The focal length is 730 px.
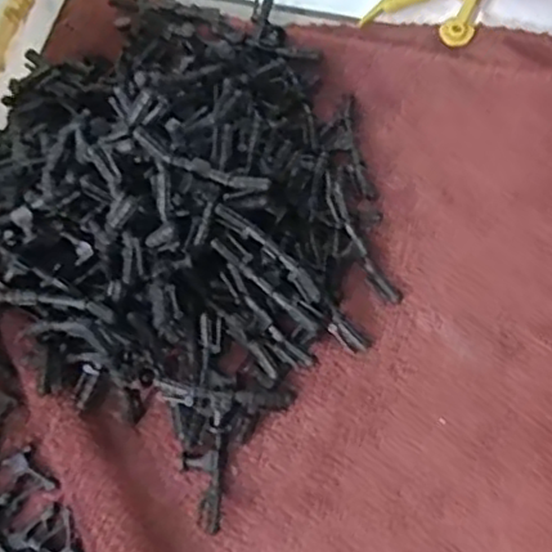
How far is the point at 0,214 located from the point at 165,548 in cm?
13.2

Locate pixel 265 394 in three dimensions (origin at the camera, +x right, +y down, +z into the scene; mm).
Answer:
(-3, 43, 269)

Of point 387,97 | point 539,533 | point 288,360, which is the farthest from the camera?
point 387,97

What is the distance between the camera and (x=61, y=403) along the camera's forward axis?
0.280 m

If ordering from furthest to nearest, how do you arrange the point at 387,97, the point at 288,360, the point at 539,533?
1. the point at 387,97
2. the point at 288,360
3. the point at 539,533

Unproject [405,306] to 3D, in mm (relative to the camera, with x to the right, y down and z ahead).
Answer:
(50, 12, 274)

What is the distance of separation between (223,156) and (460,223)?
9.5 cm

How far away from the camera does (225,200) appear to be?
26.4 cm

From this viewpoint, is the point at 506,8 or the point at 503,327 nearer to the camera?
the point at 503,327

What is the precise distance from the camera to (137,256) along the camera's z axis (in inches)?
10.36

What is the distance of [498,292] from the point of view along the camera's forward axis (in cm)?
26.7

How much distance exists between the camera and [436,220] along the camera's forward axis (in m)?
0.282

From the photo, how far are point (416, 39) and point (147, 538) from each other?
0.739 feet

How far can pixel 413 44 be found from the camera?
306mm

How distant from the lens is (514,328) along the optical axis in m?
0.262

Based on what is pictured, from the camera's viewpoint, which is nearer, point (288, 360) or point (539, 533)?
point (539, 533)

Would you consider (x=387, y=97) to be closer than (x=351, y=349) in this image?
No

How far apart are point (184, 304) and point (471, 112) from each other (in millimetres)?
139

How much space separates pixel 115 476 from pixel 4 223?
99mm

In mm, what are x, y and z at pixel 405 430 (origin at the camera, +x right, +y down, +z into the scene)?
(47, 55, 261)

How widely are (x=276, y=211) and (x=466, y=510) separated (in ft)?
0.417

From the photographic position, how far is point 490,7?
12.22 inches

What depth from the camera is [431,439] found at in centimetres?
25.7
